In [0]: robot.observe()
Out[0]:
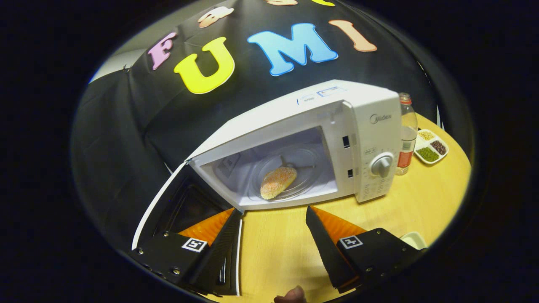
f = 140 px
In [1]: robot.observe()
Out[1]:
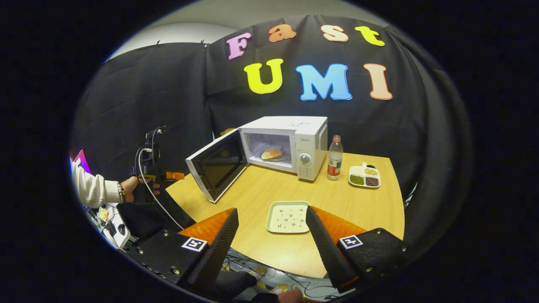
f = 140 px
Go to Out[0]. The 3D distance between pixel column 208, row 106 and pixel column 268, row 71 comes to 32.8 cm.
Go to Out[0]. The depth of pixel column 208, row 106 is 54.9 cm.
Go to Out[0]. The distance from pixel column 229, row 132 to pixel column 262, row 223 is 26.6 cm.
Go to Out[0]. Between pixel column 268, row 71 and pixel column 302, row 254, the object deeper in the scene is pixel column 268, row 71.
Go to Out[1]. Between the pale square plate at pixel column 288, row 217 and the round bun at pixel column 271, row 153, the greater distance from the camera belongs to the round bun.
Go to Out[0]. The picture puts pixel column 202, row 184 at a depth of 27.6 cm.
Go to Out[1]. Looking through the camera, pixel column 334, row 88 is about 63.2 cm away.
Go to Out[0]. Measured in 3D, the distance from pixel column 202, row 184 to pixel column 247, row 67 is 48.5 cm.
